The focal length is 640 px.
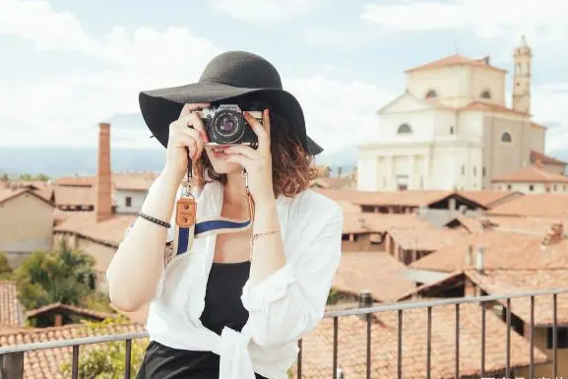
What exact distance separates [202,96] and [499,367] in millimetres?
11398

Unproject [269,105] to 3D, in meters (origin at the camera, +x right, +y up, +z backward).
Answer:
(-0.04, 0.21, -1.58)

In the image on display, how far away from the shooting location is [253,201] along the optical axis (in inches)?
59.5

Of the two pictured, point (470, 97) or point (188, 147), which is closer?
point (188, 147)

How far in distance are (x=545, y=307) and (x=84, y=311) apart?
40.1 feet

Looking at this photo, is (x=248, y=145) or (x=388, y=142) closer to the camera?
(x=248, y=145)

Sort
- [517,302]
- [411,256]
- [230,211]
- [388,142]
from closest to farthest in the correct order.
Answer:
[230,211], [517,302], [411,256], [388,142]

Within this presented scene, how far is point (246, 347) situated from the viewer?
1467mm

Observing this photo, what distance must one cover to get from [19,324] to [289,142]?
17540 millimetres

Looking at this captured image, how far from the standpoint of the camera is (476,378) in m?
11.4

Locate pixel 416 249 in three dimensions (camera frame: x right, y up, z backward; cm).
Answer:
(477, -216, -2292)

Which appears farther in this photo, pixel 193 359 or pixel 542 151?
pixel 542 151

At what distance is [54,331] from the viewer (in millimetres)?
11947

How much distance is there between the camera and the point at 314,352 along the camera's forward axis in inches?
447

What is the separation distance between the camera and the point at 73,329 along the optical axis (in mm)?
12398

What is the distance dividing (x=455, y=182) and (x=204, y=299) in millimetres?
45008

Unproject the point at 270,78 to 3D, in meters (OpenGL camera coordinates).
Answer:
(-0.03, 0.27, -1.56)

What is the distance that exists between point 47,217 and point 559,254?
89.4 feet

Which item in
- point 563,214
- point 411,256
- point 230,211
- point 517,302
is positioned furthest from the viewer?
point 563,214

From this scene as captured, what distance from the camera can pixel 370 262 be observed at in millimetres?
23904

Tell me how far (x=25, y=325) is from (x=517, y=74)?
157 feet

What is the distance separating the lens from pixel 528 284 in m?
13.8

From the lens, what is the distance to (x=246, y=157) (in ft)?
4.86
